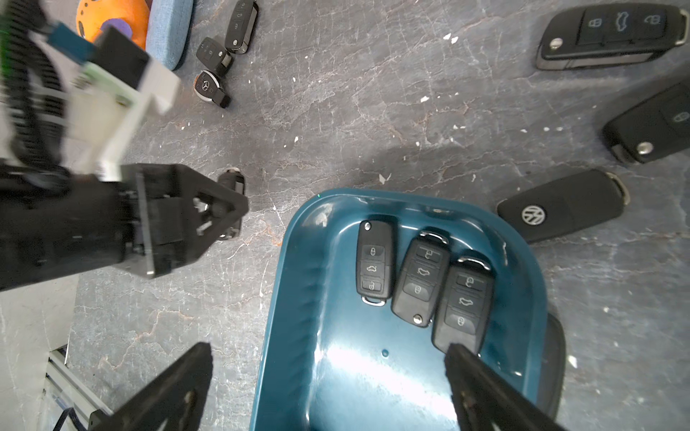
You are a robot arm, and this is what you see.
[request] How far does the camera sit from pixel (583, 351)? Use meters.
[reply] 0.160
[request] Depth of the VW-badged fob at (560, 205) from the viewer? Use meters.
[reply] 0.160
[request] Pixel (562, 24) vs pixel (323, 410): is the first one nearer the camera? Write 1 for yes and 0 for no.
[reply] 1
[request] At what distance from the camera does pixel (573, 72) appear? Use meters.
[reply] 0.173
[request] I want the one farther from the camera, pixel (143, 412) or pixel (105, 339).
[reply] pixel (105, 339)
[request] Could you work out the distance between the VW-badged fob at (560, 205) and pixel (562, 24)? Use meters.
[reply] 0.114
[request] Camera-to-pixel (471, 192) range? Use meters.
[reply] 0.196
